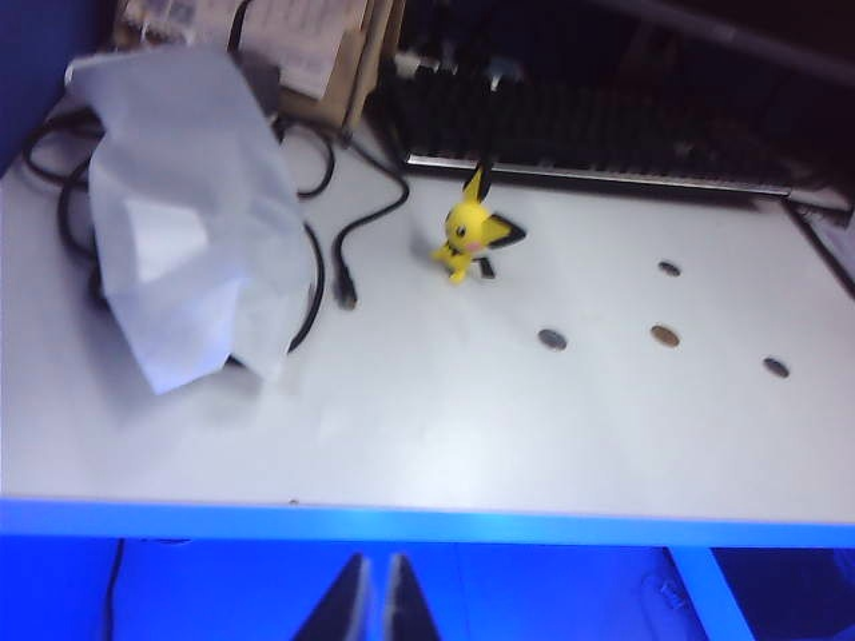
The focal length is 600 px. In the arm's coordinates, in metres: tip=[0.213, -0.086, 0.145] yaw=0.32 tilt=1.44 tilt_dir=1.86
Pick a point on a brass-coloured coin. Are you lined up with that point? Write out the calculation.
Brass-coloured coin: at (667, 335)
Spot straight below the gripper: below the image
Gap right in the image ~ 0.203 m
Gap up in the image ~ 0.284 m
Image right, in the arm's axes = (cos(yaw), sin(yaw)) = (cos(0.32), sin(0.32)) = (0.949, 0.315)
Image up, in the arm's axes = (-sin(yaw), cos(yaw)) = (-0.315, 0.949)
Move = gap right * image right + gap up * image up = 0.203 * (0.949, 0.315) + 0.284 * (-0.315, 0.949) = (0.103, 0.333) m
New position = tip + move = (0.213, -0.086) + (0.103, 0.333) = (0.316, 0.247) m
Length of the move = sqrt(0.103**2 + 0.333**2) = 0.349 m
Lined up (within 0.02 m)? 0.349 >= 0.02, so no
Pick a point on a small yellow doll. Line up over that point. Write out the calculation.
Small yellow doll: at (474, 237)
Spot straight below the gripper: below the image
Gap right in the image ~ 0.050 m
Gap up in the image ~ 0.279 m
Image right, in the arm's axes = (cos(yaw), sin(yaw)) = (cos(0.32), sin(0.32)) = (0.949, 0.315)
Image up, in the arm's axes = (-sin(yaw), cos(yaw)) = (-0.315, 0.949)
Move = gap right * image right + gap up * image up = 0.050 * (0.949, 0.315) + 0.279 * (-0.315, 0.949) = (-0.040, 0.281) m
New position = tip + move = (0.213, -0.086) + (-0.040, 0.281) = (0.173, 0.195) m
Length of the move = sqrt((-0.040)**2 + 0.281**2) = 0.284 m
Lined up already (within 0.02 m)? 0.284 >= 0.02, so no
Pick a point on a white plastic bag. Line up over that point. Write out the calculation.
White plastic bag: at (189, 215)
Spot straight below the gripper: below the image
Gap right in the image ~ -0.109 m
Gap up in the image ~ 0.241 m
Image right, in the arm's axes = (cos(yaw), sin(yaw)) = (cos(0.32), sin(0.32)) = (0.949, 0.315)
Image up, in the arm's axes = (-sin(yaw), cos(yaw)) = (-0.315, 0.949)
Move = gap right * image right + gap up * image up = -0.109 * (0.949, 0.315) + 0.241 * (-0.315, 0.949) = (-0.179, 0.194) m
New position = tip + move = (0.213, -0.086) + (-0.179, 0.194) = (0.034, 0.108) m
Length of the move = sqrt((-0.179)**2 + 0.194**2) = 0.264 m
Lined up already (within 0.02 m)? 0.264 >= 0.02, so no
